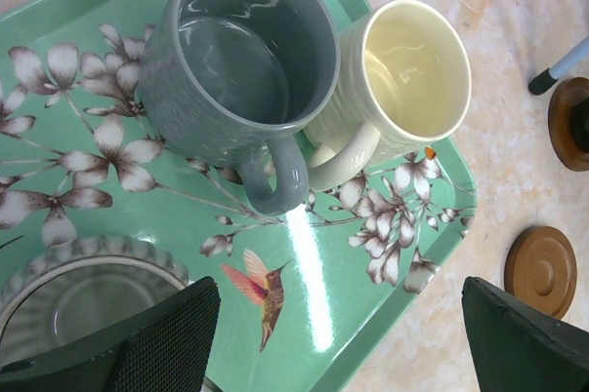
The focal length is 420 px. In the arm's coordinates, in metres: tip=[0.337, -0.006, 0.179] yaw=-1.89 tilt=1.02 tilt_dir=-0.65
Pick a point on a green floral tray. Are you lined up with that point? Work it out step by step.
Green floral tray: at (49, 170)
Going straight down, the gripper lands at: (230, 276)
Error right in the picture ≈ -0.107 m
Error up in the picture ≈ 0.062 m
Picture right, in the arm's axes = (cos(yaw), sin(yaw)) = (cos(-1.89), sin(-1.89)) = (-0.314, -0.949)
Picture up, in the arm's axes = (-sin(yaw), cos(yaw)) = (0.949, -0.314)
Move = error right · picture right + error up · picture up = -0.107 · (-0.314, -0.949) + 0.062 · (0.949, -0.314) = (0.092, 0.082) m
New position = tip + move = (0.337, -0.006) + (0.092, 0.082) = (0.429, 0.076) m
Length of the move = √(0.092² + 0.082²) = 0.123 m
Lined up (within 0.02 m)? 0.123 ≥ 0.02, so no
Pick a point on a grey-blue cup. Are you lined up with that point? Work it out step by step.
Grey-blue cup: at (239, 67)
Going straight down, the gripper lands at: (230, 276)
Error right in the picture ≈ -0.001 m
Error up in the picture ≈ 0.143 m
Picture right, in the arm's axes = (cos(yaw), sin(yaw)) = (cos(-1.89), sin(-1.89)) = (-0.314, -0.949)
Picture up, in the arm's axes = (-sin(yaw), cos(yaw)) = (0.949, -0.314)
Move = error right · picture right + error up · picture up = -0.001 · (-0.314, -0.949) + 0.143 · (0.949, -0.314) = (0.136, -0.044) m
New position = tip + move = (0.337, -0.006) + (0.136, -0.044) = (0.473, -0.050) m
Length of the move = √(0.136² + (-0.044)²) = 0.143 m
Lined up (within 0.02 m)? 0.143 ≥ 0.02, so no
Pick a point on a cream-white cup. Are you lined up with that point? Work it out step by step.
Cream-white cup: at (398, 107)
Going straight down, the gripper lands at: (230, 276)
Error right in the picture ≈ 0.131 m
Error up in the picture ≈ 0.138 m
Picture right, in the arm's axes = (cos(yaw), sin(yaw)) = (cos(-1.89), sin(-1.89)) = (-0.314, -0.949)
Picture up, in the arm's axes = (-sin(yaw), cos(yaw)) = (0.949, -0.314)
Move = error right · picture right + error up · picture up = 0.131 · (-0.314, -0.949) + 0.138 · (0.949, -0.314) = (0.090, -0.168) m
New position = tip + move = (0.337, -0.006) + (0.090, -0.168) = (0.427, -0.174) m
Length of the move = √(0.090² + (-0.168)²) = 0.191 m
Lined up (within 0.02 m)? 0.191 ≥ 0.02, so no
